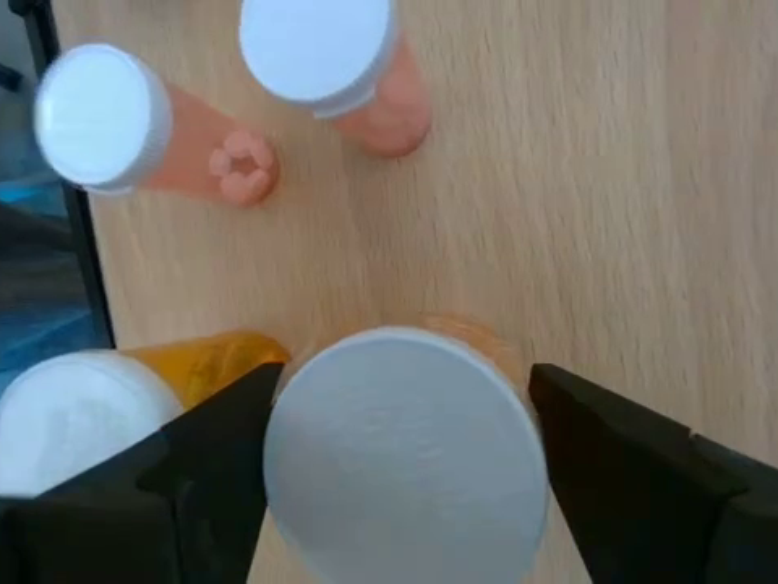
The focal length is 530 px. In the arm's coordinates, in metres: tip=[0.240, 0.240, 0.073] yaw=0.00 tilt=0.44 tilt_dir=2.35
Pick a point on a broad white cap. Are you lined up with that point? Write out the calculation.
Broad white cap: pixel (406, 455)
Spot straight below the gripper: (412, 378)
Error right in the image ~ 0.005 m
Error up in the image ~ -0.006 m
Image right, in the arm's axes = (cos(yaw), sin(yaw)) = (cos(0.00), sin(0.00)) = (1.000, 0.000)
Image up, in the arm's axes = (-sin(yaw), cos(yaw)) = (0.000, 1.000)
Move = error right * image right + error up * image up = 0.005 * (1.000, 0.000) + (-0.006) * (0.000, 1.000) = (0.005, -0.006) m
New position = tip + move = (0.240, 0.240) + (0.005, -0.006) = (0.245, 0.234) m
Distance to move = sqrt(0.005**2 + (-0.006)**2) = 0.008 m
Lined up (within 0.02 m)? 0.008 < 0.02, so yes
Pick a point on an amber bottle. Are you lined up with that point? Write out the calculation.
Amber bottle: pixel (114, 414)
Spot straight below the gripper: (412, 378)
Error right in the image ~ -0.051 m
Error up in the image ~ -0.005 m
Image right, in the arm's axes = (cos(yaw), sin(yaw)) = (cos(0.00), sin(0.00)) = (1.000, 0.000)
Image up, in the arm's axes = (-sin(yaw), cos(yaw)) = (0.000, 1.000)
Move = error right * image right + error up * image up = -0.051 * (1.000, 0.000) + (-0.005) * (0.000, 1.000) = (-0.051, -0.005) m
New position = tip + move = (0.240, 0.240) + (-0.051, -0.005) = (0.189, 0.235) m
Distance to move = sqrt((-0.051)**2 + (-0.005)**2) = 0.051 m
Lined up (within 0.02 m)? 0.051 >= 0.02, so no
